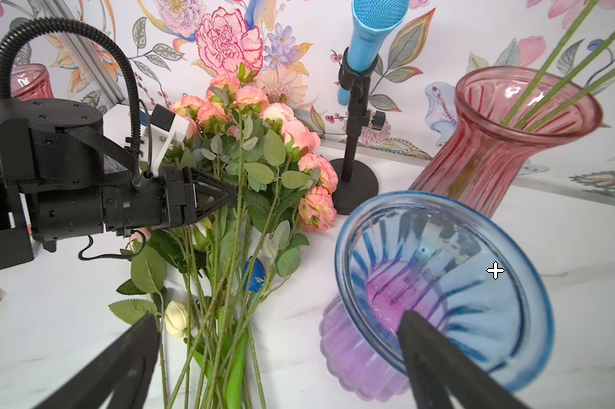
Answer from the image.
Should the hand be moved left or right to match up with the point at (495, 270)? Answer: For alignment with the point at (495, 270), the direction of travel is right.
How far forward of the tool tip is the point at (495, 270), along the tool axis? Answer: In the pointing direction, the distance still to close between the jaws and the point at (495, 270) is 42 millimetres.
